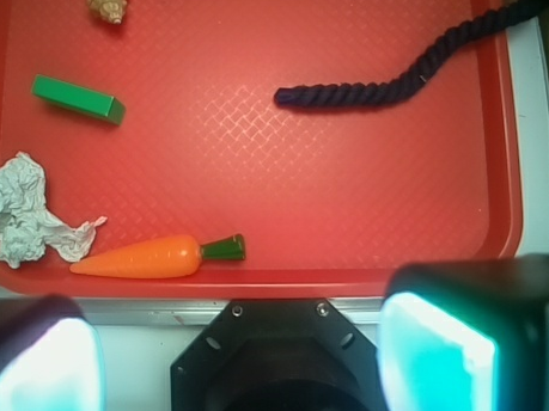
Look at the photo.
Point to a green block. Return JSON.
=> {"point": [78, 98]}
Straight-line distance, point 321,128 to the tray near 237,282 in m? Return JSON.
=> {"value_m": 0.130}
